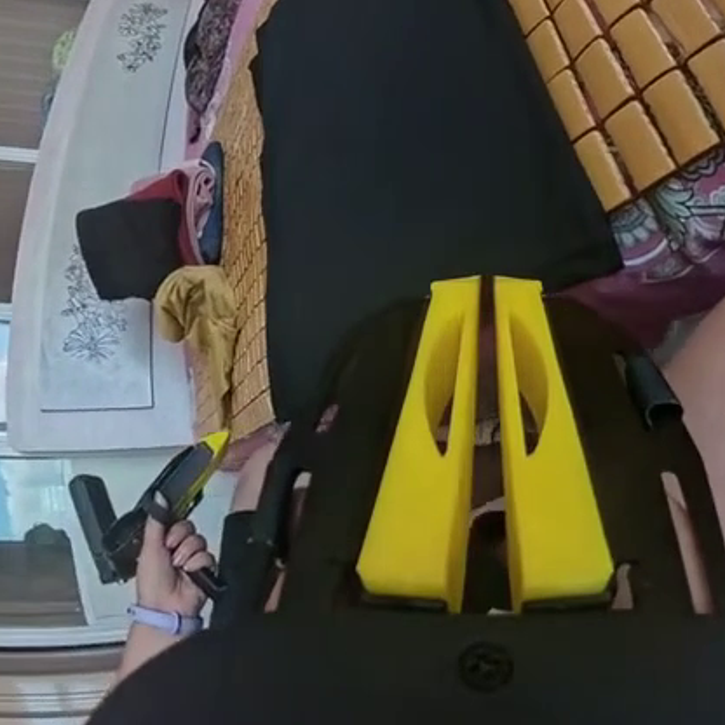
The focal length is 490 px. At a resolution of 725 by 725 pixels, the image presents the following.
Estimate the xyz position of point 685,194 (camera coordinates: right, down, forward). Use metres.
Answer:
(0.132, -0.068, 0.164)

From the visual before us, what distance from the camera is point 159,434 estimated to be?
4.399ft

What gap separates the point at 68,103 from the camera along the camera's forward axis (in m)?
1.42

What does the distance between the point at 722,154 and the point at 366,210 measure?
0.914 feet

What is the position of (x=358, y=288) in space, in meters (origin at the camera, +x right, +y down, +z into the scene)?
(-0.005, -0.059, 0.398)

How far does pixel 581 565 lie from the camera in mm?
59

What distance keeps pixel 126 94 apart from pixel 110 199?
0.42 m

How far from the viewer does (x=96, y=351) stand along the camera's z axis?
4.315ft

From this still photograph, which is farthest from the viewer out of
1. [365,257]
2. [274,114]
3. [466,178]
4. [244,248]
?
[244,248]

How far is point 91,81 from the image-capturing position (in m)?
1.46

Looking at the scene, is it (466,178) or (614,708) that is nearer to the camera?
(614,708)

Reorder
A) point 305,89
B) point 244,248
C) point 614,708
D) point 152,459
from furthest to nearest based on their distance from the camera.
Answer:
point 152,459 → point 244,248 → point 305,89 → point 614,708

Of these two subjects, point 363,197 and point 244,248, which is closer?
point 363,197

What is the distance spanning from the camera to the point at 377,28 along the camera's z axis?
14.56 inches

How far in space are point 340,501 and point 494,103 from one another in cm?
24.5

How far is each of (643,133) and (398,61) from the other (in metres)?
0.24

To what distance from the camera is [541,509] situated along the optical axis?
67mm

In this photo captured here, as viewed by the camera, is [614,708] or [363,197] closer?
[614,708]

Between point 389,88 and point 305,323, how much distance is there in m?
0.24

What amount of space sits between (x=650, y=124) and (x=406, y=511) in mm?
180

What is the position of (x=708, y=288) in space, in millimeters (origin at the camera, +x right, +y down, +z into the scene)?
(161, -31, 190)

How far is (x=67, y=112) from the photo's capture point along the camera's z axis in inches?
55.61

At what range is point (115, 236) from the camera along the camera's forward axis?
955mm
